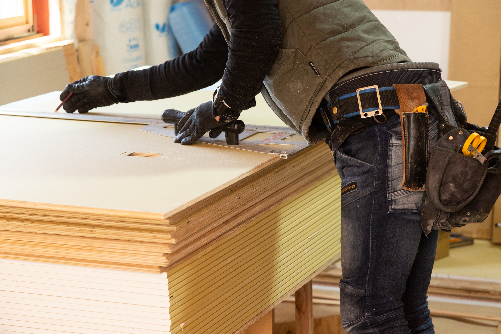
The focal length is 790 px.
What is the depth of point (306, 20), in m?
1.840
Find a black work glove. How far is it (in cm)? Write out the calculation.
Location: (88, 94)
Edge pixels: (60, 100), (111, 89)
Apparent size = √((111 − 60)² + (100 − 89)²) = 52 px
Real size ≈ 16.2 cm
Depth = focal length × real size ÷ apparent size = 790 × 16.2 ÷ 52 = 246.1 cm
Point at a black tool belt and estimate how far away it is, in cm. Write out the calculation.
Location: (372, 96)
Edge pixels: (326, 139), (435, 63)
Apparent size = √((435 − 326)² + (139 − 63)²) = 133 px
Real size ≈ 30.6 cm
Depth = focal length × real size ÷ apparent size = 790 × 30.6 ÷ 133 = 181.8 cm
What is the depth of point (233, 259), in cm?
191.2
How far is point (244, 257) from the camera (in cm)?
195.5
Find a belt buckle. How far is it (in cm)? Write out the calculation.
Location: (378, 102)
Edge pixels: (368, 86), (370, 116)
Apparent size = √((370 − 368)² + (116 − 86)²) = 30 px
Real size ≈ 6.8 cm
Depth = focal length × real size ÷ apparent size = 790 × 6.8 ÷ 30 = 179.1 cm
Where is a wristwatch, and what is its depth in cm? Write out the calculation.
Location: (224, 107)
Edge pixels: (214, 91), (234, 119)
Apparent size = √((234 − 214)² + (119 − 91)²) = 34 px
Real size ≈ 8.6 cm
Depth = focal length × real size ÷ apparent size = 790 × 8.6 ÷ 34 = 199.8 cm
